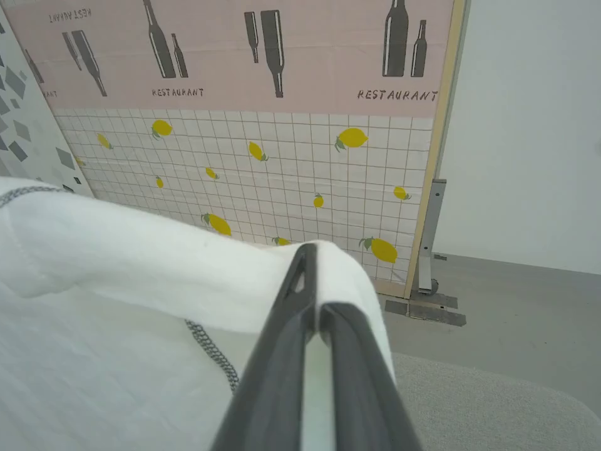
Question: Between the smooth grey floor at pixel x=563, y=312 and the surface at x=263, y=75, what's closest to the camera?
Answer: The surface at x=263, y=75

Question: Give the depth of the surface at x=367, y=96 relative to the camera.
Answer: 70.2cm

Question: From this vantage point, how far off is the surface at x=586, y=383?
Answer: 76.5cm

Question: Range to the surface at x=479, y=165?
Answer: 88.2cm

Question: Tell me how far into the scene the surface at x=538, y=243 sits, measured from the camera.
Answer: 95.9cm

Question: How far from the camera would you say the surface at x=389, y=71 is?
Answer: 65.6cm

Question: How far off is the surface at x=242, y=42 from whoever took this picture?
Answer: 72.4cm

